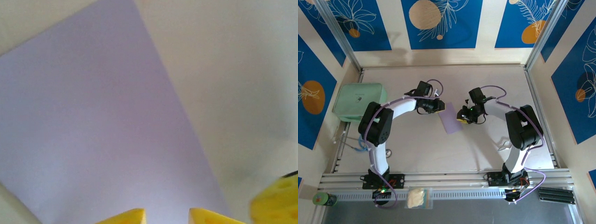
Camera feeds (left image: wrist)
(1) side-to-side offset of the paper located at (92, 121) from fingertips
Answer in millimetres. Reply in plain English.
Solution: Maybe 36 millimetres to the left.
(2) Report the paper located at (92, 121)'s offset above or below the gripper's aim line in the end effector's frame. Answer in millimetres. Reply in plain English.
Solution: Move 14 millimetres up.
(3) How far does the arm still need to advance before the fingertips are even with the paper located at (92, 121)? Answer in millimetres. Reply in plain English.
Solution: Around 51 millimetres to go.
